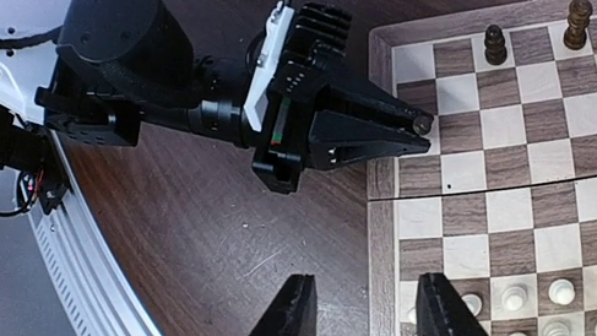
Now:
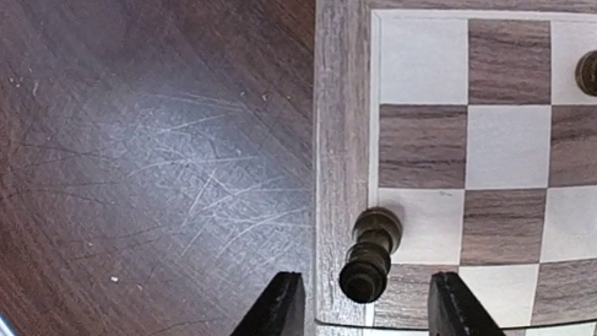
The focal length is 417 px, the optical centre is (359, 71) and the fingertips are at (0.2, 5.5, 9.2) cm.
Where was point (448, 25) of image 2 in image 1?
[424, 47]
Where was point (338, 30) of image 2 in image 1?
[378, 56]
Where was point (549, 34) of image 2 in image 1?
[471, 43]
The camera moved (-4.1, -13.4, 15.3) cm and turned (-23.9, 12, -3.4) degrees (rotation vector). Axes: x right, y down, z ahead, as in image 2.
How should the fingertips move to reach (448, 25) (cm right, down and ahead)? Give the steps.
In image 1: (424, 47)
Lens distortion: small
With the camera's turn undone = (424, 47) rotated by (23.9, -12, 3.4) degrees = (344, -141)
Disparity in y = -141 - 25 = -166 px
Pixels from centre = -141 - 71 = -212 px
Depth = (focal length * move down - pixels from centre * move ahead) / disparity = (417 * (-13.4) - (-212) * 15.3) / (-166) = (-5587.8 - (-3243.6)) / (-166) = -2344.2 / (-166) = 14.1 cm
Right of the camera = (x - centre x) * depth / focal length = (448 - 359) * 14.1 / 417 = 3.0 cm
Down from the camera = (y - centre y) * depth / focal length = (25 - 71) * 14.1 / 417 = -1.6 cm
From the fingertips = (right, down, depth) - fingertips = (3.0, -1.6, 14.1) - (0.2, 5.5, 9.2) = (2.8, -7.1, 4.9) cm
Is that point where the fingertips would close? no
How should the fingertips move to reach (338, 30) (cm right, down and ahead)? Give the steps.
In image 1: (378, 56)
Lens distortion: small
With the camera's turn undone = (378, 56) rotated by (23.9, -12, 3.4) degrees = (293, -136)
Disparity in y = -136 - 30 = -166 px
Pixels from centre = -136 - 71 = -207 px
Depth = (focal length * move down - pixels from centre * move ahead) / disparity = (417 * (-13.4) - (-207) * 15.3) / (-166) = (-5587.8 - (-3167.1)) / (-166) = -2420.7 / (-166) = 14.6 cm
Right of the camera = (x - centre x) * depth / focal length = (338 - 359) * 14.6 / 417 = -0.7 cm
Down from the camera = (y - centre y) * depth / focal length = (30 - 71) * 14.6 / 417 = -1.4 cm
From the fingertips = (right, down, depth) - fingertips = (-0.7, -1.4, 14.6) - (0.2, 5.5, 9.2) = (-0.9, -6.9, 5.4) cm
Is that point where the fingertips would close? no
